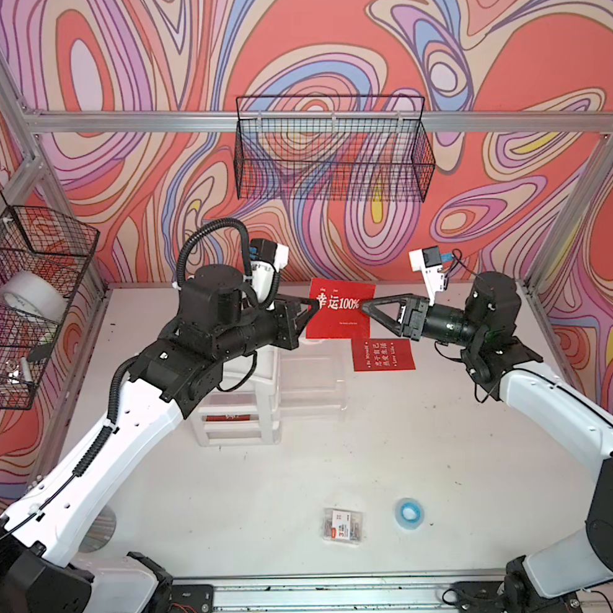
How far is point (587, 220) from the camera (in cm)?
104.7
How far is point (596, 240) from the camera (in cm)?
103.7
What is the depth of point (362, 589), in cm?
78.2
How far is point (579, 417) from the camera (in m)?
0.517
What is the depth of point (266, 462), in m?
0.922
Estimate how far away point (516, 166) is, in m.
1.019
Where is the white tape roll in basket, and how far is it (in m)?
(22, 290), 0.767 m
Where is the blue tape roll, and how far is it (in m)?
(410, 512), 0.848 m
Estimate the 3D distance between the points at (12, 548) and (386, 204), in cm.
97.0
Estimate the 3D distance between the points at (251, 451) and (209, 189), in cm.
59.9
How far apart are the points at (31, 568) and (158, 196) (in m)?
0.862
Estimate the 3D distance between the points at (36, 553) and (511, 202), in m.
1.131
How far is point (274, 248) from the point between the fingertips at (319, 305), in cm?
12.5
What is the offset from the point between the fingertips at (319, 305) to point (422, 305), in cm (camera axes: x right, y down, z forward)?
15.3, 0.0, -0.7
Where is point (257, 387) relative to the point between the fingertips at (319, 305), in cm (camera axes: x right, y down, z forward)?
-10.1, 13.3, 8.2
